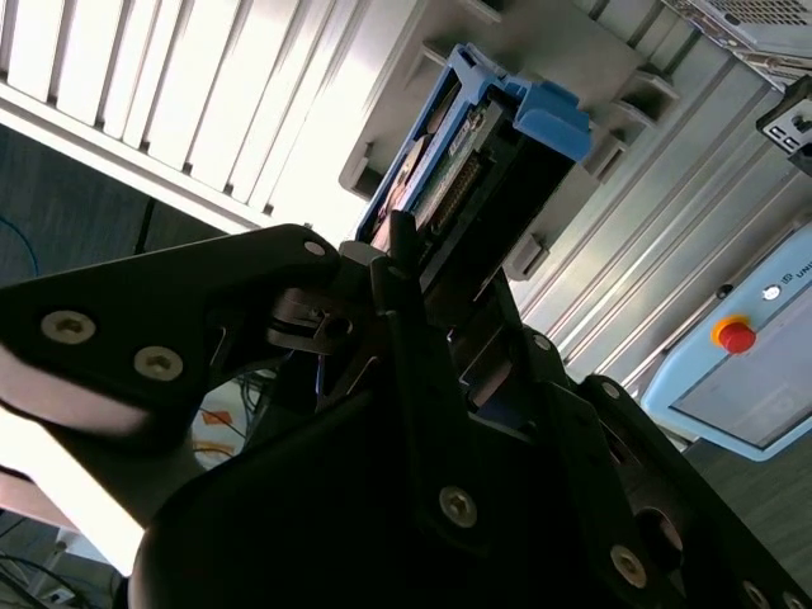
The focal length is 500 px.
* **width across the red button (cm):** 2.9
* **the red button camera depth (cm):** 47.4
